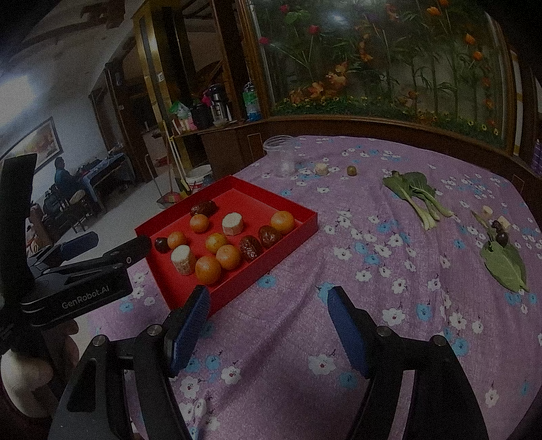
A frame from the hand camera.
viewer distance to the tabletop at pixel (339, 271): 24.8 centimetres
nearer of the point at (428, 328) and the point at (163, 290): The point at (428, 328)
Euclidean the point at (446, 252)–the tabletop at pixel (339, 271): 17.5 centimetres
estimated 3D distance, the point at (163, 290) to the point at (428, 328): 32.8 centimetres
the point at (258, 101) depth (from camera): 132.2 centimetres
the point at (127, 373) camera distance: 16.6 centimetres
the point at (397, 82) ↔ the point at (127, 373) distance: 159.6 centimetres
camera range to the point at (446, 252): 22.1 centimetres
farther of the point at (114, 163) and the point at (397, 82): The point at (114, 163)
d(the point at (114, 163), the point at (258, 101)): 294.5 centimetres
